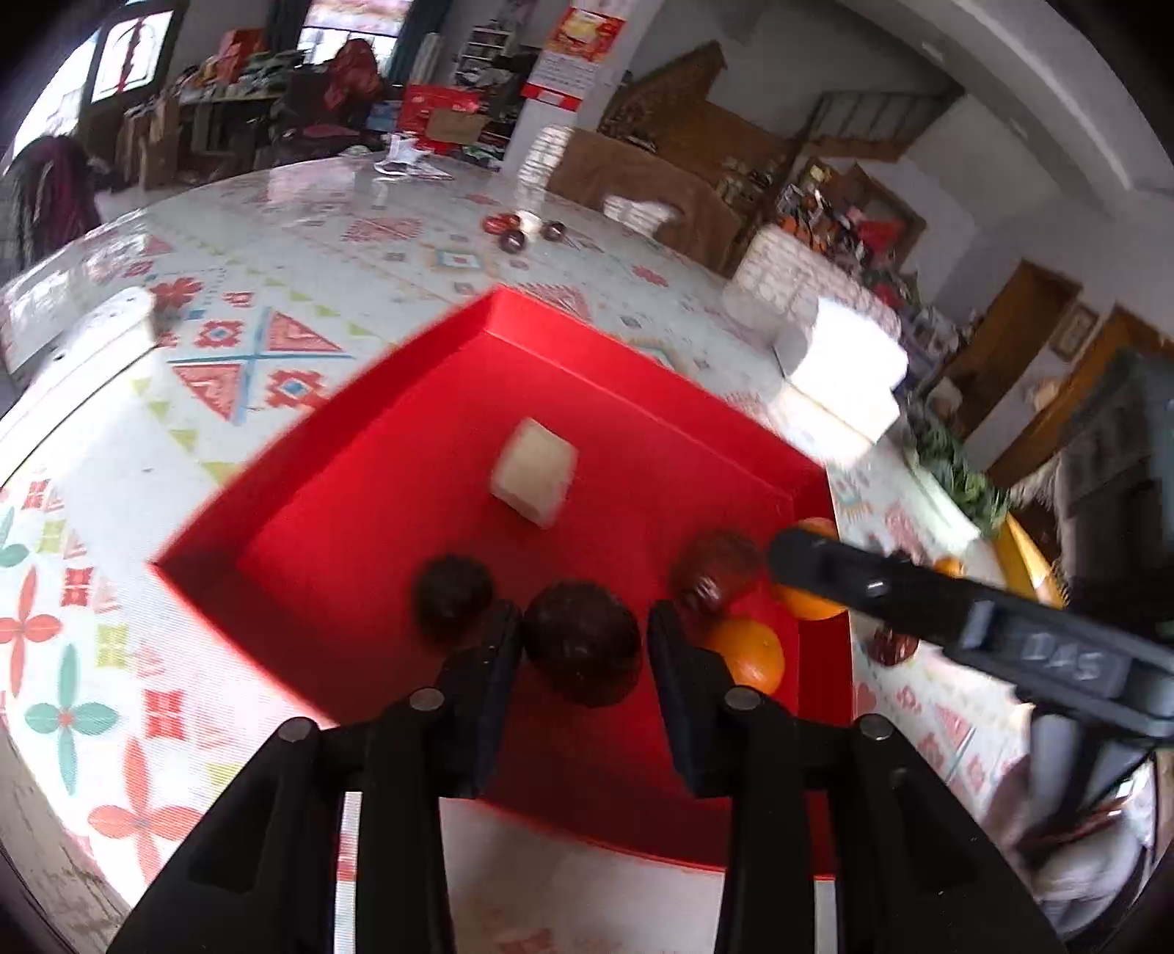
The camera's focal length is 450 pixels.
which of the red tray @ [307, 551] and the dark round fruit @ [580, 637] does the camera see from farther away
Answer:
red tray
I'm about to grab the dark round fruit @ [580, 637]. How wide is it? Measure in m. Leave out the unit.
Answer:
0.04
